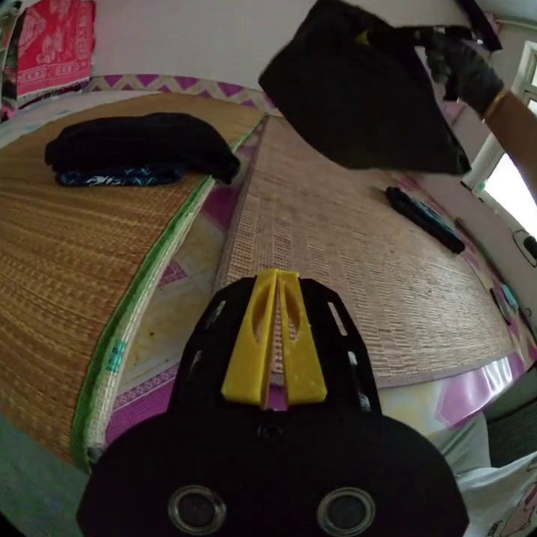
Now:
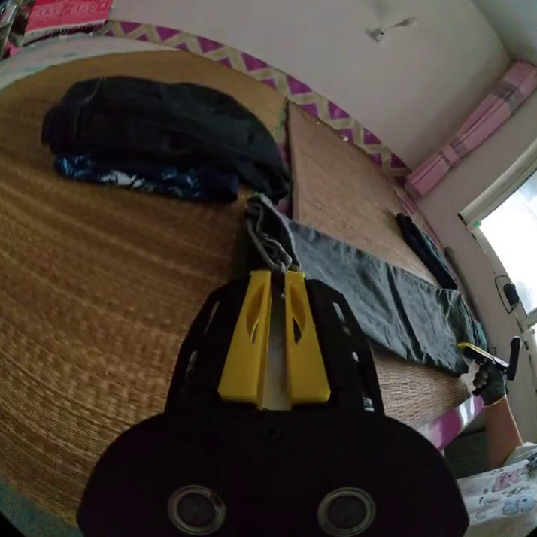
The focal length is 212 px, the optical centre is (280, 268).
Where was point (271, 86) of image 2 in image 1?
[250, 105]
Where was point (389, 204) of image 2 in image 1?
[376, 181]
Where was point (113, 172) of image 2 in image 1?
[94, 176]
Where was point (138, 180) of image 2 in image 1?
[109, 178]
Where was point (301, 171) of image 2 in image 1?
[262, 160]
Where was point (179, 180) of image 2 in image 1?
[137, 172]
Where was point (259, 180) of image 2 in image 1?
[206, 165]
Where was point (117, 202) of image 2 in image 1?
[98, 193]
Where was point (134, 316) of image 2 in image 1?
[93, 249]
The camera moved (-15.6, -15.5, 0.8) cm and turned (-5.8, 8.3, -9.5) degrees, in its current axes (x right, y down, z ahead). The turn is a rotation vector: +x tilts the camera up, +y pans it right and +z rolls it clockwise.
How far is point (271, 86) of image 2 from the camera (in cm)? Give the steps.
Match in image 1: (250, 105)
Lens distortion: too large to triangulate
Depth ≈ 148.0 cm
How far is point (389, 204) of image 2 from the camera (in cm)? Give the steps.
Match in image 1: (376, 181)
Lens distortion: too large to triangulate
Depth ≈ 112.5 cm
